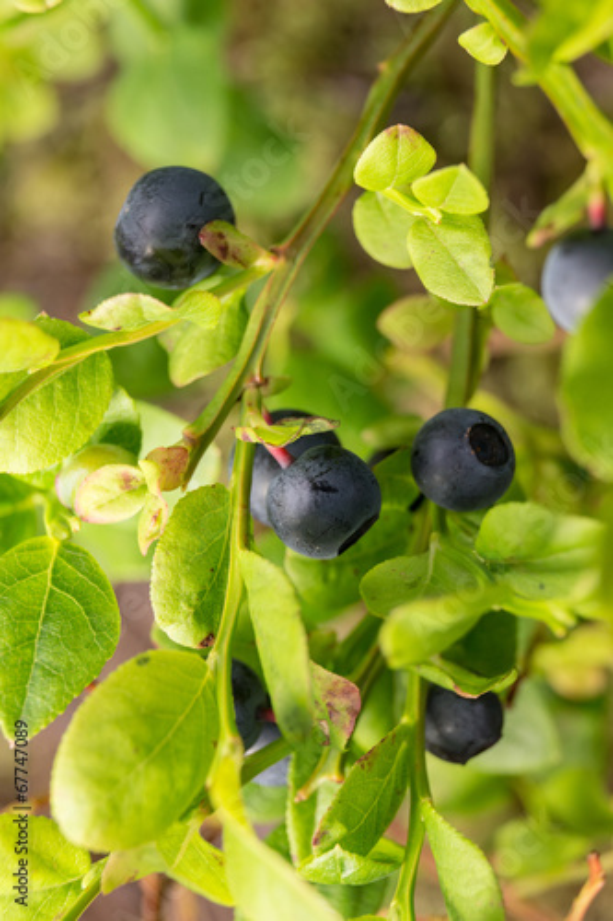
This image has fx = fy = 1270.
[request] From where this photo was taken, how far away is pixel (11,382)?
[reply] about 0.08 metres
[request] From where this photo was taken, how far away is the blueberry seen at (170,225)?
[reply] about 0.09 metres
[request] From where this photo was taken, how far away is the thin stem seen at (468,315)?
[reply] about 0.10 metres
